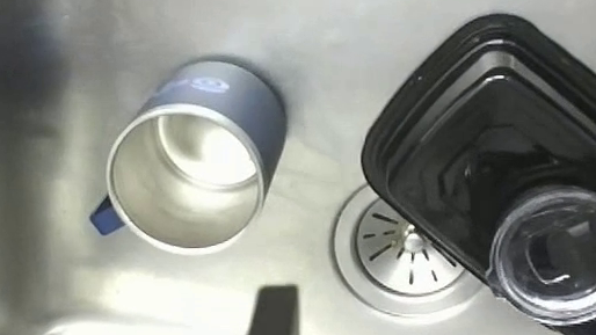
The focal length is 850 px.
Operator: Tell me whether point (200, 269) is closer to the camera than the black container at pixel (449, 129). Write 1 for yes and 0 for no.
Robot: 0
Operator: please estimate depth for the cup at pixel (256, 106)
[centimetres] Tell me briefly.
Robot: The camera is 51.4 centimeters from the cup at pixel (256, 106).
Operator: Point (101, 296) is how far from the camera (centimetres)? Tell me briefly.
Robot: Depth: 64.0 centimeters.
Operator: Distance of point (471, 126) from the lens (centimetres)? Tell me briefly.
Robot: Approximately 49.9 centimeters.
Operator: Is point (588, 158) less than 120 centimeters out from the lens? Write 1 for yes and 0 for no.
Robot: 1
